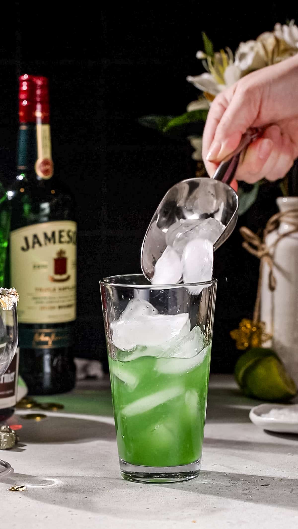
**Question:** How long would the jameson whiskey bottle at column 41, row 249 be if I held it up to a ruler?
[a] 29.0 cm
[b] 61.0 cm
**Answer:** [a]

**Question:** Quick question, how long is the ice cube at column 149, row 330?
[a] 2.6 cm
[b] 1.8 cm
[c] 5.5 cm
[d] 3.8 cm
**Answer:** [c]

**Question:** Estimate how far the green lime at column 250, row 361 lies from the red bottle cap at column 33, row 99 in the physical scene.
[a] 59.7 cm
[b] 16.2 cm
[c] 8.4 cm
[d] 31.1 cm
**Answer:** [d]

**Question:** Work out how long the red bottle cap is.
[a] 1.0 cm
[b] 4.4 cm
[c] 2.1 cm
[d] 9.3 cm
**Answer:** [b]

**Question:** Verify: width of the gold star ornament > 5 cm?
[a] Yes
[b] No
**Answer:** [b]

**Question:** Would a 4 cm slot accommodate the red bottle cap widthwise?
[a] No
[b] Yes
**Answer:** [b]

